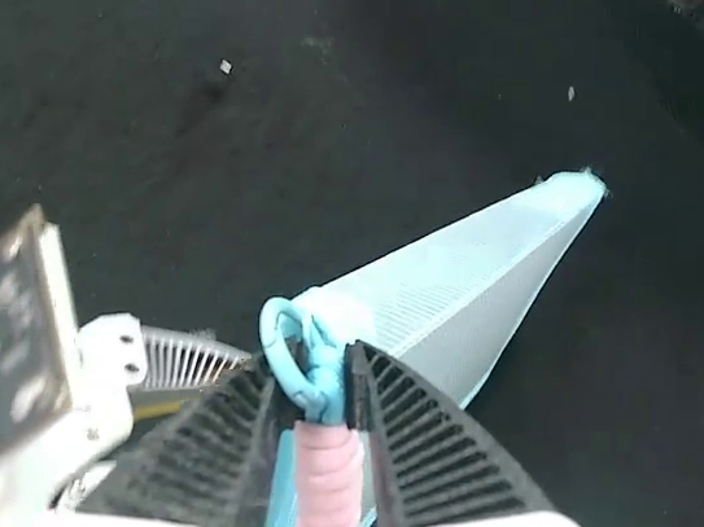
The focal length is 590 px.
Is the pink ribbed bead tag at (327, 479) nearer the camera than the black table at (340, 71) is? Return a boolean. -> true
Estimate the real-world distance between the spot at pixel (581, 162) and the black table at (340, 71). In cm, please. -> Around 16.8cm, point to point.
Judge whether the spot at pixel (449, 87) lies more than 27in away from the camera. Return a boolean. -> false
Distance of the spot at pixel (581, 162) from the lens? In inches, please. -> It's roughly 15.1in from the lens.
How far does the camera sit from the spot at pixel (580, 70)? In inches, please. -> Somewhere near 16.0in.
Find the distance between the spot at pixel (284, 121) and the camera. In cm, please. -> It's 36.7cm away.
